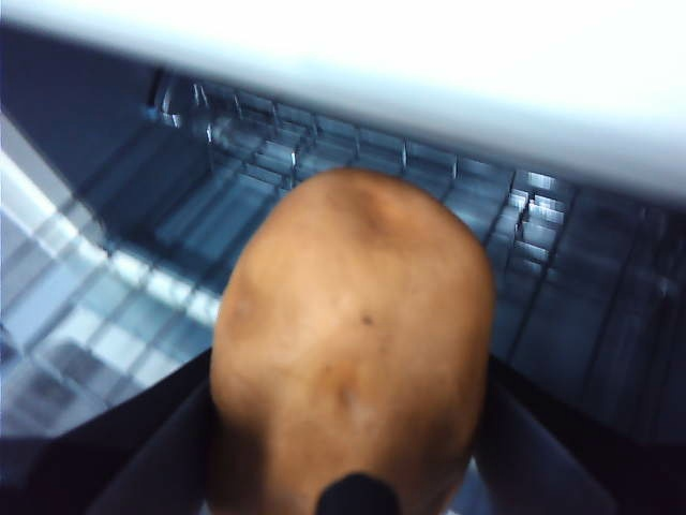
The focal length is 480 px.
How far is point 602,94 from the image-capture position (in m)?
0.069

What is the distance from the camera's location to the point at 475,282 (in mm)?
94

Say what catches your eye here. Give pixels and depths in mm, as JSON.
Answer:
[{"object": "potato", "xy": [354, 354], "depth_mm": 83}]

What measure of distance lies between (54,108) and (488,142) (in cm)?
22.6

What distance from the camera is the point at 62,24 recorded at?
11.1cm

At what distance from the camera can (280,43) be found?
88 millimetres

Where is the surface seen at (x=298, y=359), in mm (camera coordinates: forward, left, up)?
(84, 9, -18)

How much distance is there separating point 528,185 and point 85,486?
268 millimetres

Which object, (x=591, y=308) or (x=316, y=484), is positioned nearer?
(x=316, y=484)

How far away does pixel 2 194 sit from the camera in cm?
23.5

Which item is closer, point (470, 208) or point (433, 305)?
point (433, 305)

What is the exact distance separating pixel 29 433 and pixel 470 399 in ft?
0.825

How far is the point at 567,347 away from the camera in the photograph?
23.3 cm

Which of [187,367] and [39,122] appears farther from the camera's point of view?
[39,122]

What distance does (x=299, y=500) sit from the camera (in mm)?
84

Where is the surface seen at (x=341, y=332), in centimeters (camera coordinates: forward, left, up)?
(8.3, 0.2, -1.3)

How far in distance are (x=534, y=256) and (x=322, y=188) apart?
194 millimetres

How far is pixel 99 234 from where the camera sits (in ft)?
0.852
